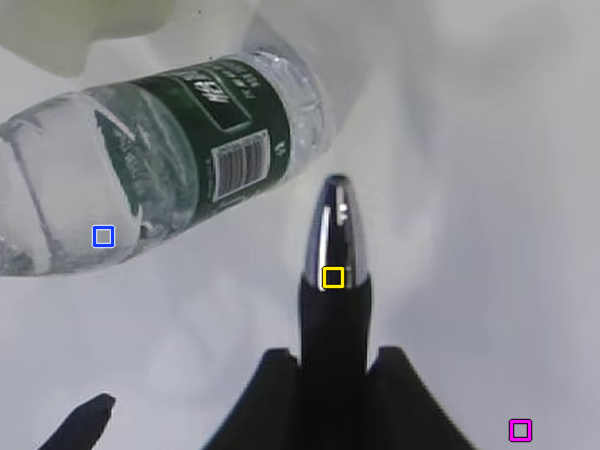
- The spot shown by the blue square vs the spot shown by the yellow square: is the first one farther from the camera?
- Yes
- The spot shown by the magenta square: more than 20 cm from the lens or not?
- Yes
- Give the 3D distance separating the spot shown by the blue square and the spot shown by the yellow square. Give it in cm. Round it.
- Approx. 14 cm
